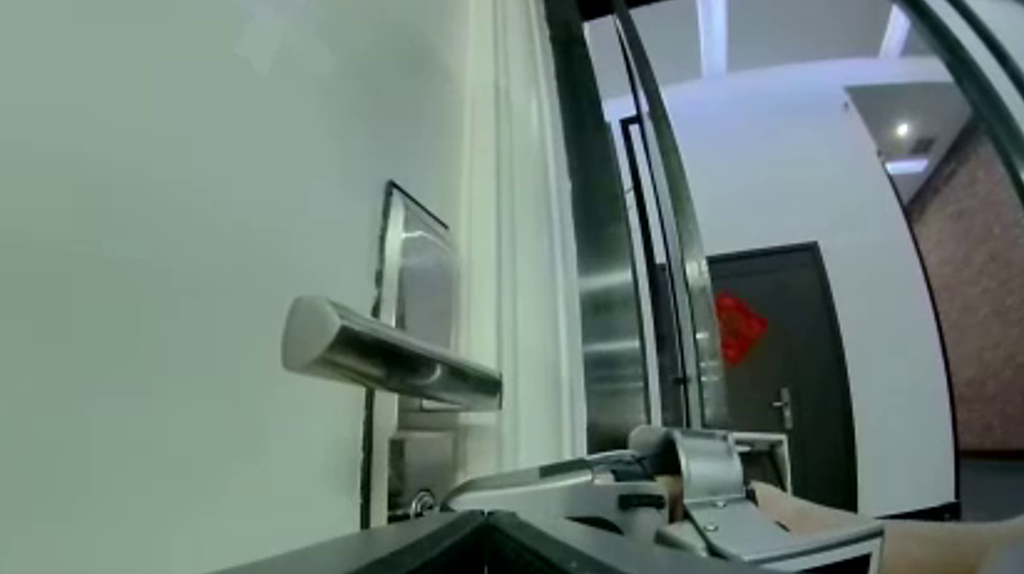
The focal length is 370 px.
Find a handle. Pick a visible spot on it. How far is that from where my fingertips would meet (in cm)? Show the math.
Where the fingertips would meet: at (498, 508), depth ≈ 11.0 cm
Handle: at (329, 339), depth ≈ 9.2 cm
Forward = object depth − fingertip depth = 9.2 − 11.0 = -1.8 cm
Right of the fingertips ≈ -4.5 cm
Down from the fingertips ≈ -5.3 cm
Distance = √(forward² + right² + down²) = √((-1.8)² + (-4.5)² + (-5.3)²) = 7.2 cm
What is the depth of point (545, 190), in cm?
37.7
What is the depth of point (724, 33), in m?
2.72
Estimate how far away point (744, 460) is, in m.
0.17
